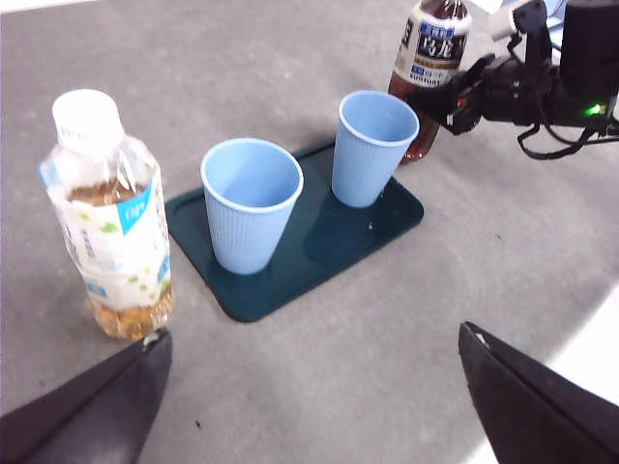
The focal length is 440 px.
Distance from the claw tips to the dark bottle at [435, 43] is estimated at 41.5 cm.
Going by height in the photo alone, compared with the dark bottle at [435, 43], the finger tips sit lower.
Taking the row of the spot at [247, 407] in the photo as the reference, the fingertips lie above it.
